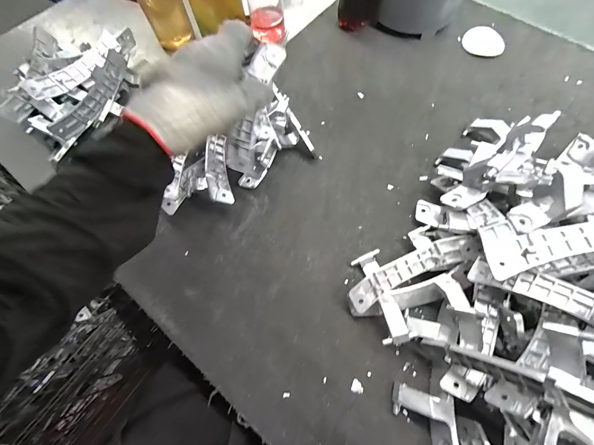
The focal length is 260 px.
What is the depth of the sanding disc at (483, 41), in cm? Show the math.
Opposite edges: (460, 42), (505, 42)
Real size: about 8.0 cm
Size in pixels = 505 - 460 = 45 px
Depth = focal length * real size / size in pixels = 260 * 8.0 / 45 = 46.2 cm
